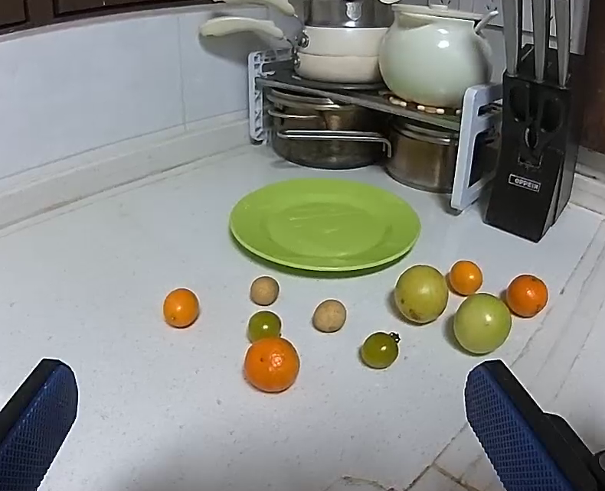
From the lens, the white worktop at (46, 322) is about 397mm away.
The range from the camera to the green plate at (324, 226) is 558mm.
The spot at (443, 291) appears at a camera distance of 400mm.
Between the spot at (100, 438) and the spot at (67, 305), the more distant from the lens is the spot at (67, 305).
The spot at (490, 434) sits 96mm from the camera.
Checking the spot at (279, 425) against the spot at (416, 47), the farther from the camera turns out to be the spot at (416, 47).
